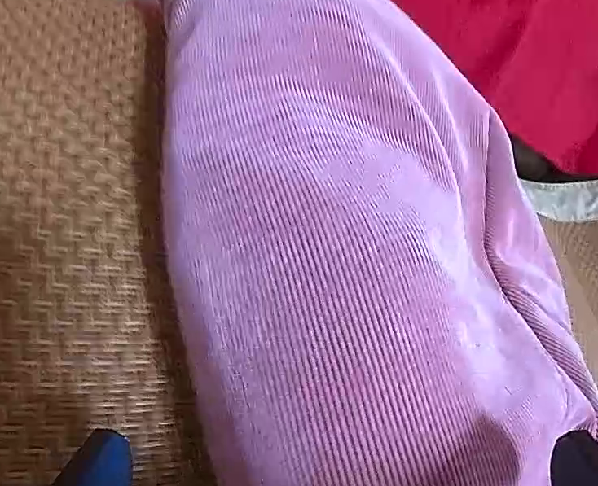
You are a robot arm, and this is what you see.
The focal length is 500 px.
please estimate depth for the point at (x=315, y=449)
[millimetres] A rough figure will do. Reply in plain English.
111 millimeters or so.
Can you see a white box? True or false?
False
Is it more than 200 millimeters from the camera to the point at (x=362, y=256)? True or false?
False
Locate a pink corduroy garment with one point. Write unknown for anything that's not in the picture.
(x=355, y=300)
